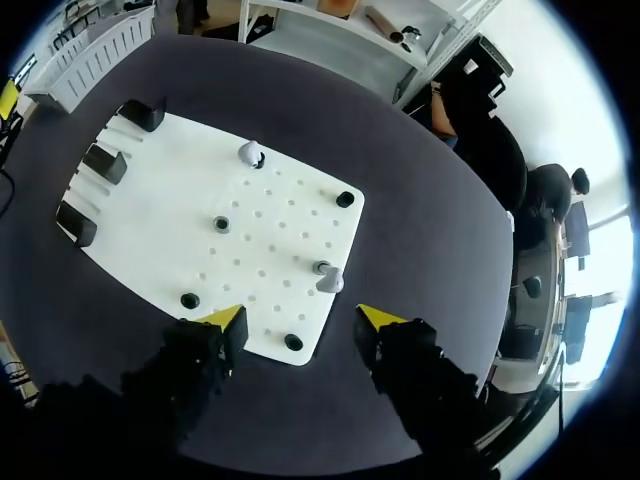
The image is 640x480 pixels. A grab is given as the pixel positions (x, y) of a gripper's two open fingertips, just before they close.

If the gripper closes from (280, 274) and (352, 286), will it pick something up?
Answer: Yes

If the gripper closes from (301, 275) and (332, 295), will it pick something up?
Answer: Yes

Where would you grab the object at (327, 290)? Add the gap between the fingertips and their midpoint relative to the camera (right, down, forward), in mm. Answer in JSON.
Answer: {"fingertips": [[302, 267], [337, 294]], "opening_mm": 34, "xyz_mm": [9, 36, 156]}

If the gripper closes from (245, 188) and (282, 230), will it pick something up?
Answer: No

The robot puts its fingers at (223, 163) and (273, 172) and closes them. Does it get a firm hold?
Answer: Yes

